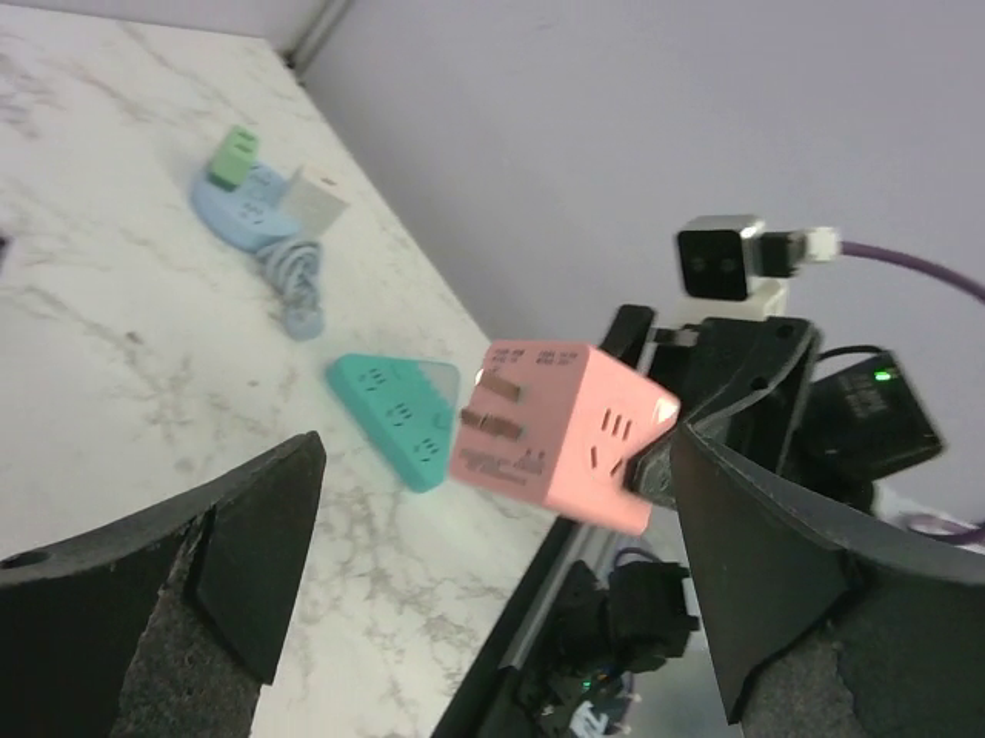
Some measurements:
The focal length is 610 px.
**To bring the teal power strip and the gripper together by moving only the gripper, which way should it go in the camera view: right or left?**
left

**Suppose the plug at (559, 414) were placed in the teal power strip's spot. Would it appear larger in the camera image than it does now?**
no

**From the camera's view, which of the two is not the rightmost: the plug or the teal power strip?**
the teal power strip

